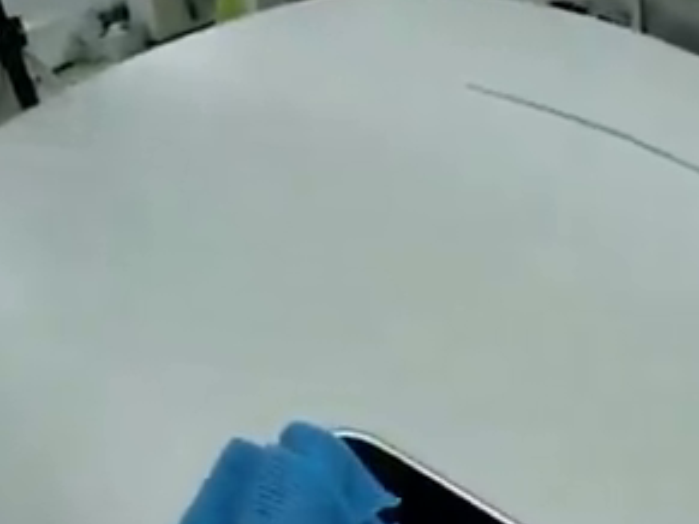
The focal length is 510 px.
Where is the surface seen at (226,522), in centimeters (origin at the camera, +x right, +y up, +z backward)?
(-2.7, -6.0, -10.4)

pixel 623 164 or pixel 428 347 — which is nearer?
pixel 428 347

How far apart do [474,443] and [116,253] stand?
200 mm

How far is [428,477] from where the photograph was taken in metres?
0.144

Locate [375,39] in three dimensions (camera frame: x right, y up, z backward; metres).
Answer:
(0.043, 0.271, -0.578)

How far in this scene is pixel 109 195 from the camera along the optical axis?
303mm

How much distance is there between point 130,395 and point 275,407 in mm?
57

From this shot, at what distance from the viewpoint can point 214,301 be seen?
21.4cm

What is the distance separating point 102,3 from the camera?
12.668 feet

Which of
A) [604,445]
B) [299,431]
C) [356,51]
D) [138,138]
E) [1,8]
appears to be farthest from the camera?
[1,8]

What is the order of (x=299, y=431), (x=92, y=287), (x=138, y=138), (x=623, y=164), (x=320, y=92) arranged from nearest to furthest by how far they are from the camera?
(x=299, y=431) → (x=92, y=287) → (x=623, y=164) → (x=138, y=138) → (x=320, y=92)

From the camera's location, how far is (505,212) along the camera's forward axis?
26.5 centimetres

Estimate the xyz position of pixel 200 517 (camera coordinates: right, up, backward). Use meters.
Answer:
(-0.035, -0.063, -0.109)

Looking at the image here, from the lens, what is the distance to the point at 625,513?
13.4cm

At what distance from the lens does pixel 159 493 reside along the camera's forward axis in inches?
5.61

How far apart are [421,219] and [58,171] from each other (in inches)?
11.00

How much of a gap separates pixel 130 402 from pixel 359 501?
102 mm

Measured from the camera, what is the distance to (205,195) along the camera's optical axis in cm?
28.9

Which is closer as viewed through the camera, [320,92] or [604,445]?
[604,445]

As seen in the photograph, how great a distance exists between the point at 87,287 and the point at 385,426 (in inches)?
6.39

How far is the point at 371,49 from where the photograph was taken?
1.765ft

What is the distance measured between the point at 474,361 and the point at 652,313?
3.89 inches
